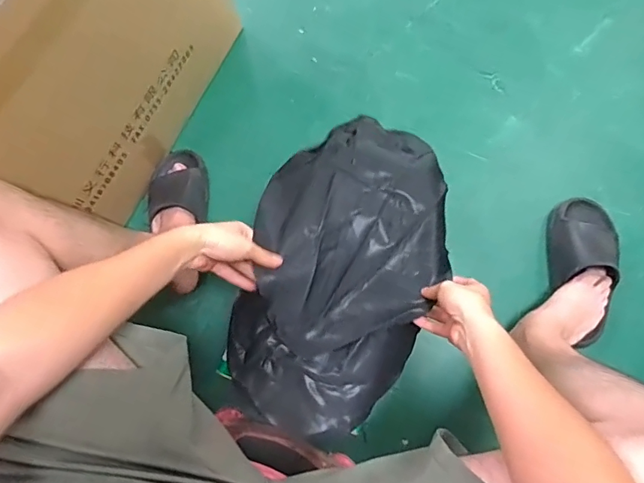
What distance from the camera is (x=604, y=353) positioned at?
938 mm

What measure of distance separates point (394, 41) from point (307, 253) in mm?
612

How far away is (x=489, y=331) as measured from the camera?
0.50 m

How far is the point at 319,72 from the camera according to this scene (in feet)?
3.32

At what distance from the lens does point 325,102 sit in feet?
3.25

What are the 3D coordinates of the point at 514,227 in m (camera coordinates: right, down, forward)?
(0.402, -0.029, 0.955)

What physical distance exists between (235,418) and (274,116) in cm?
62.8

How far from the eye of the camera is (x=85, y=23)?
0.58 m

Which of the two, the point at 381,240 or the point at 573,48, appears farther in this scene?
the point at 573,48

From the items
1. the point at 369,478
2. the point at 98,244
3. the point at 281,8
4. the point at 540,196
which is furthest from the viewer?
the point at 281,8

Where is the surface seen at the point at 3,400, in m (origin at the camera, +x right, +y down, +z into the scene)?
(-0.244, 0.122, 0.350)

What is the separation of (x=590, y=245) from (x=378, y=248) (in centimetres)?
44.1

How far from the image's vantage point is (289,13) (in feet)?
3.48

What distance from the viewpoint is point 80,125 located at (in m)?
0.68

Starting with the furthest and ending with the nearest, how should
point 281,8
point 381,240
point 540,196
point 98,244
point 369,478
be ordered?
point 281,8 → point 540,196 → point 381,240 → point 98,244 → point 369,478

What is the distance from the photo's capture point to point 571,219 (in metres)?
0.90

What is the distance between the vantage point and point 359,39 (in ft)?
3.33

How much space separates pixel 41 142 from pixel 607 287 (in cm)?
98.9

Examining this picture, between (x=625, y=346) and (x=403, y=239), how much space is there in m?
0.57

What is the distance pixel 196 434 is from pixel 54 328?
0.730 feet

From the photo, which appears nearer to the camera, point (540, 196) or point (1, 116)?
point (1, 116)

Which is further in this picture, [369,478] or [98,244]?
[98,244]

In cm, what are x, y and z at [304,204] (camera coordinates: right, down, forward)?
(-2.7, -5.6, 69.4)
